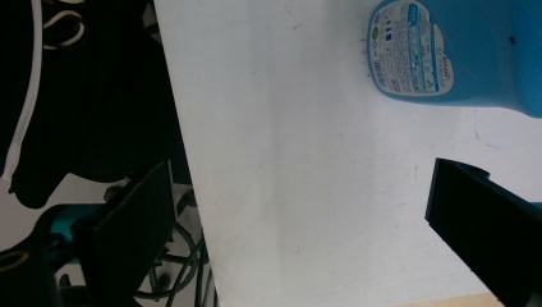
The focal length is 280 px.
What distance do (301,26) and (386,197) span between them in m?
0.200

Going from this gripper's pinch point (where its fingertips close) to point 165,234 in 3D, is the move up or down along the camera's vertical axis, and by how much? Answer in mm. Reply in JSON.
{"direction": "down", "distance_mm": 20}

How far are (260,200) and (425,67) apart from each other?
19.3 centimetres

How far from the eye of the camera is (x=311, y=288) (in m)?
0.331

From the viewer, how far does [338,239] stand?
0.316 meters

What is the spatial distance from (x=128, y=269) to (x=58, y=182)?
0.386 m

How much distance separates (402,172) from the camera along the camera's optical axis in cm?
29.9

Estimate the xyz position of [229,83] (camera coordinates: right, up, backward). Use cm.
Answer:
(-3.9, 6.5, -26.4)

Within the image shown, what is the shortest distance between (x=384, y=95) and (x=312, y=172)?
0.344 feet

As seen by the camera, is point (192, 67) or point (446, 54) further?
point (192, 67)

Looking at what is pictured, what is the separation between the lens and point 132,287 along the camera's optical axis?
0.072m

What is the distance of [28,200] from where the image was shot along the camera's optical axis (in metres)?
0.359

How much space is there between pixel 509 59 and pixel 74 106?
40.6cm

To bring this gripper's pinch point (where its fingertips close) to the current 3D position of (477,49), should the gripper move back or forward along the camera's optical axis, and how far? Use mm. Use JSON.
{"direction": "forward", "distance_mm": 23}

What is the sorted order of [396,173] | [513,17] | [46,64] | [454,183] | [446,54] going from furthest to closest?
[46,64]
[396,173]
[446,54]
[513,17]
[454,183]

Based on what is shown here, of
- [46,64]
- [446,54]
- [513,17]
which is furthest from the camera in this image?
[46,64]

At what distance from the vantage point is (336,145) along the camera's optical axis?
0.286m

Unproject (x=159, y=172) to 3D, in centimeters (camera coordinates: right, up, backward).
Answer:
(-3.5, -0.6, -8.7)

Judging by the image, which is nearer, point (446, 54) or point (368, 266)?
point (446, 54)

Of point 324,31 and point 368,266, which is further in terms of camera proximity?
point 368,266

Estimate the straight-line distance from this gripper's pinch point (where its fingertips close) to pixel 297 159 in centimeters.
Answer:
17.6

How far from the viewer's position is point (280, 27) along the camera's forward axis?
25.3cm

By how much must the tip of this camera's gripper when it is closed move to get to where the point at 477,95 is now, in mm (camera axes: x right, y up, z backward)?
(102, 37, -35)

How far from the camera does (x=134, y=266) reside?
73 mm

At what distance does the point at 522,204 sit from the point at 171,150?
1.258ft

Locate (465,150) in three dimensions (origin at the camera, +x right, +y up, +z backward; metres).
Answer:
(0.211, 0.003, -0.298)

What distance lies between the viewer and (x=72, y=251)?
6.0 cm
